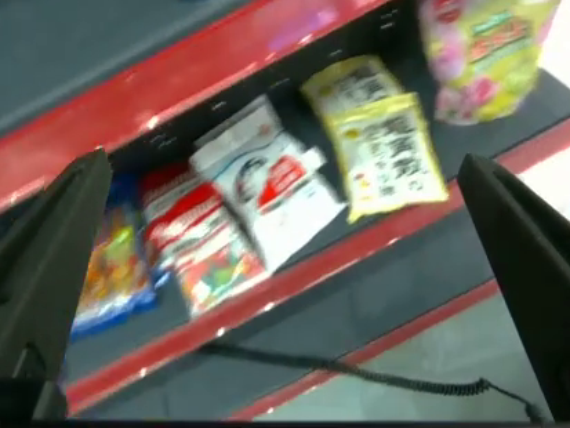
The yellow candy bag at (369, 112) measures 0.14 meters across.
